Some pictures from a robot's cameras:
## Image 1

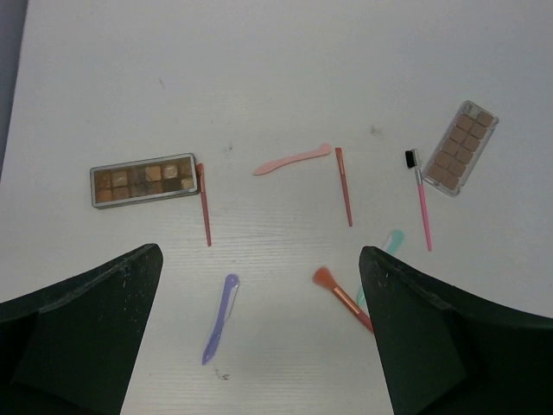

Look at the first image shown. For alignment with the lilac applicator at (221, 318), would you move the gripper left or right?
left

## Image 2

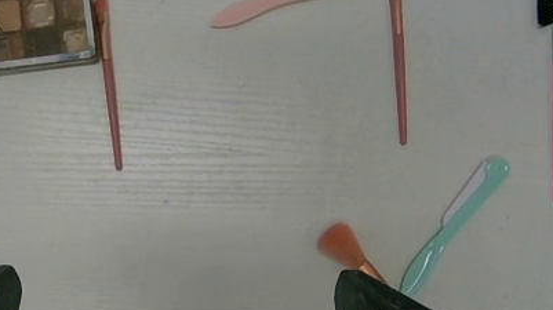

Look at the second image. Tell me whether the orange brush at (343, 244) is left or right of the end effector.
right

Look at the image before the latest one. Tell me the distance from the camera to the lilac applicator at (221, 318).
approximately 0.391 meters

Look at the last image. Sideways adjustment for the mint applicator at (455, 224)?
0.164 meters right

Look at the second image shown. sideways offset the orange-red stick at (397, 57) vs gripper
0.126 meters right

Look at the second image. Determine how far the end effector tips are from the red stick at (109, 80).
approximately 0.209 meters

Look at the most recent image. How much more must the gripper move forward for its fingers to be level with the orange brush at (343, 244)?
approximately 0.114 meters

